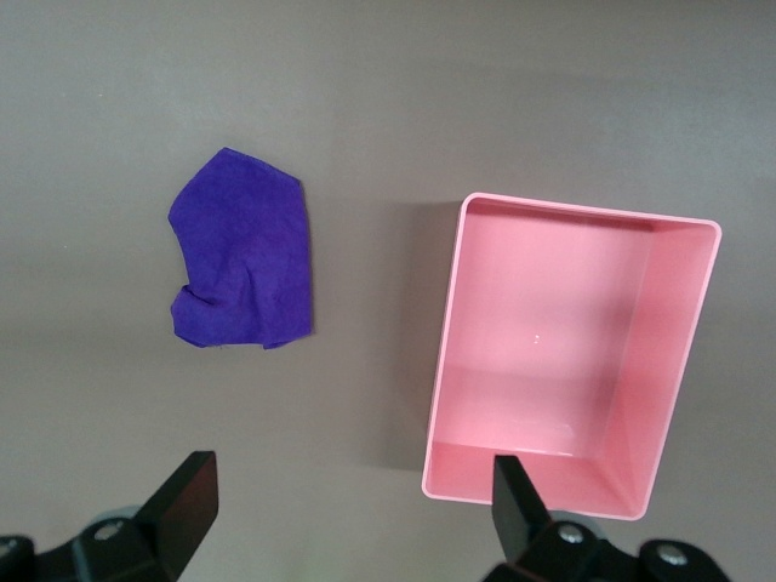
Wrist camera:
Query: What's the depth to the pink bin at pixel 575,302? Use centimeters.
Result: 54.8 cm
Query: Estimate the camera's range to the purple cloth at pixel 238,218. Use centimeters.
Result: 53.1 cm
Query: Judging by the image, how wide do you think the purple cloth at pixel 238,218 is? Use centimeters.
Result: 14.4 cm
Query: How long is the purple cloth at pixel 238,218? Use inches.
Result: 8.6 in
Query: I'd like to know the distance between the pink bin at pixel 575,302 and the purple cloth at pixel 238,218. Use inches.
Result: 15.8 in
